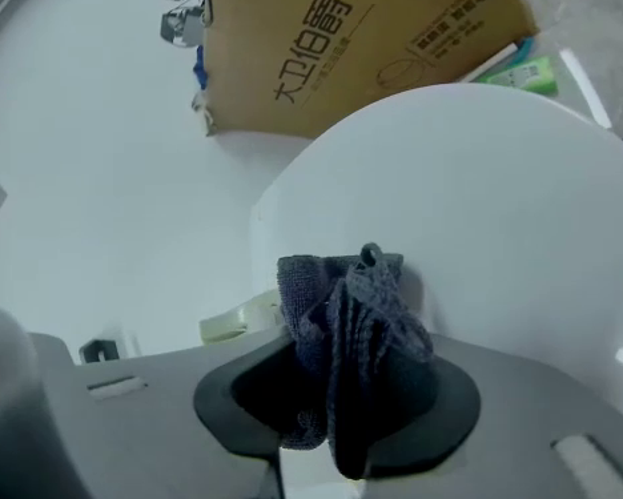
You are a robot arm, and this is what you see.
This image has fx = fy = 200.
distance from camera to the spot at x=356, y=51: 320 millimetres.
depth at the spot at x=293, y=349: 87 millimetres.
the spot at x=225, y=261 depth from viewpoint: 661 millimetres.
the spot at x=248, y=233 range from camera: 686 millimetres.
